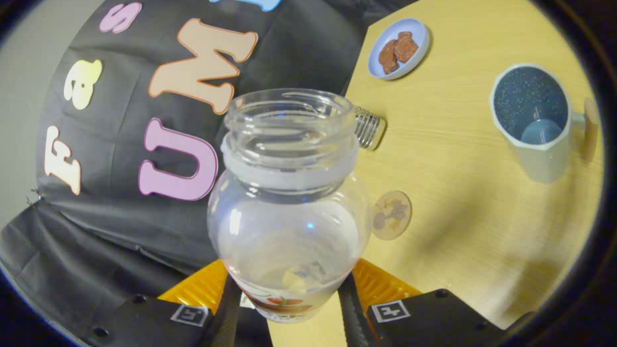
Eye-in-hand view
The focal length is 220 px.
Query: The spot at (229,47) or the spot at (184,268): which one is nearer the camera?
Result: The spot at (229,47).
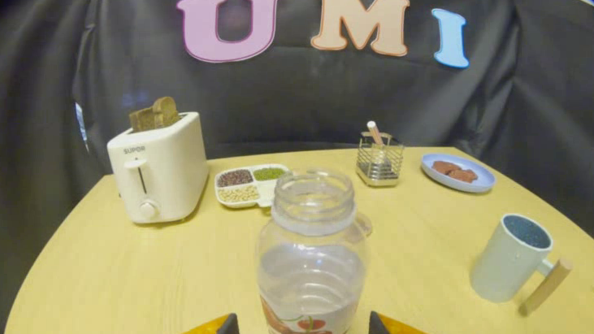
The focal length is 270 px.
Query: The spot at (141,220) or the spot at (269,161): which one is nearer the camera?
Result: The spot at (141,220).
